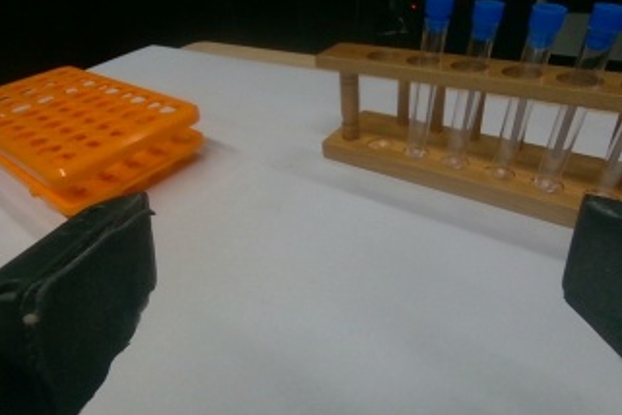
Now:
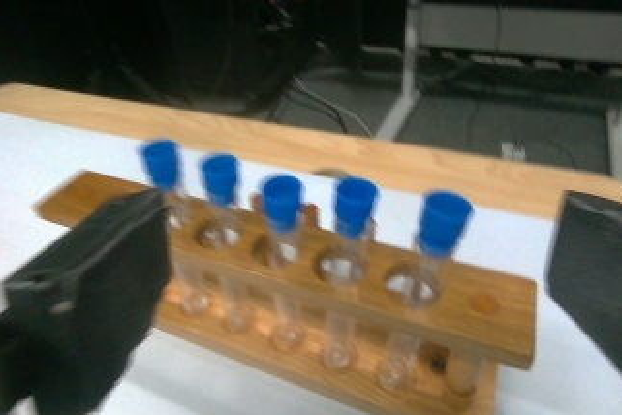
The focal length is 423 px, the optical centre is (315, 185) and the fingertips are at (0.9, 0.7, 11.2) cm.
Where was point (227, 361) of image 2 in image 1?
[442, 192]
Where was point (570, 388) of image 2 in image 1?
out of view
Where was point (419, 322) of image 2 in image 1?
out of view
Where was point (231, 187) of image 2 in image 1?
[496, 19]
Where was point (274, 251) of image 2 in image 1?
[522, 71]
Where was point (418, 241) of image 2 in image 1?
out of view
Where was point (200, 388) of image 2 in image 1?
[423, 204]
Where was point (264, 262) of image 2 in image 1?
[516, 76]
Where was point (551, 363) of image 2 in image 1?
out of view
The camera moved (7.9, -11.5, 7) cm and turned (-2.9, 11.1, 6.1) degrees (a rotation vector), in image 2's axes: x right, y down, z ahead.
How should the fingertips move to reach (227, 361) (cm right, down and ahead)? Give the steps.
In image 1: (442, 192)
Lens distortion: small
With the camera's turn undone = (442, 192) rotated by (2.9, -11.1, -6.1) degrees = (356, 162)
Shift in y = 162 − 361 = -199 px
Pixels from centre = 162 − 185 = -23 px
Depth = (focal length × move down − pixels from centre × move ahead) ÷ shift = (423 × (-11.5) − (-23) × 7) ÷ (-199) = (-4864.5 − (-161)) ÷ (-199) = -4703.5 ÷ (-199) = 23.6 cm
Right of the camera = (x − centre x) × depth ÷ focal length = (227 − 315) × 23.6 ÷ 423 = -4.9 cm
Down from the camera = (y − centre y) × depth ÷ focal length = (361 − 185) × 23.6 ÷ 423 = 9.8 cm
Offset = (right, down, depth) − fingertips = (-4.9, 9.8, 23.6) − (0.9, 0.7, 11.2) = (-5.8, 9.1, 12.4) cm
Would closing now pinch that exact spot? no
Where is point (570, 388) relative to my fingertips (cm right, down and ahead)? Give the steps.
In image 1: out of view, so can't triangulate
Depth by eye ≈ 20.9 cm
Right of the camera ≈ 12.8 cm
Down from the camera ≈ 10.2 cm
Offset = (right, down, depth) − fingertips = (12.8, 10.2, 20.9) − (0.9, 0.7, 11.2) = (11.9, 9.5, 9.7) cm
Would closing now pinch that exact spot? no
